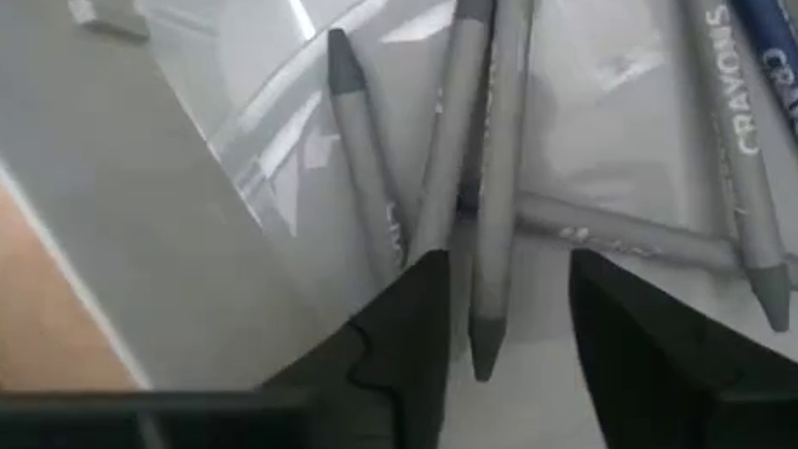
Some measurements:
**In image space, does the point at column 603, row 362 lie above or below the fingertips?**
below

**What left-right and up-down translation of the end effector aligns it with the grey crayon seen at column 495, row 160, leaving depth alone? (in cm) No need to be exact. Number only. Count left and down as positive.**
(0, -2)

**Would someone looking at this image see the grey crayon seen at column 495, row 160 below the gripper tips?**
no

